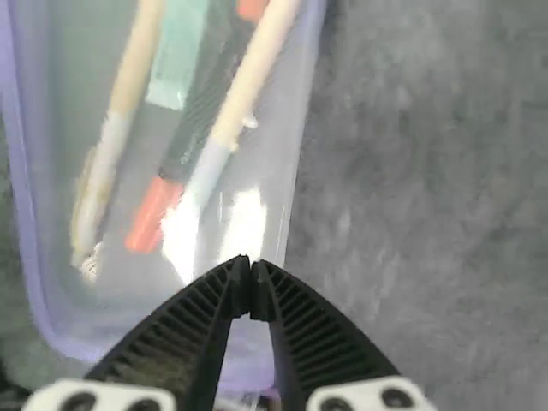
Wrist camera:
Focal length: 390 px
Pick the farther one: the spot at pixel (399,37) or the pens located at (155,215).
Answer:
The pens located at (155,215)
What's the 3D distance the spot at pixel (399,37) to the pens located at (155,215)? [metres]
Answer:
Approx. 0.138 metres
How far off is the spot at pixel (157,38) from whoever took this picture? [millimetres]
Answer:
Approx. 166 millimetres
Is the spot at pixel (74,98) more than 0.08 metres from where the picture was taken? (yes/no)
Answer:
Yes
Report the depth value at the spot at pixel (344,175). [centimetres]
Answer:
Approx. 18.4 centimetres
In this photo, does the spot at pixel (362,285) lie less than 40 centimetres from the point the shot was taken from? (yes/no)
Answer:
Yes
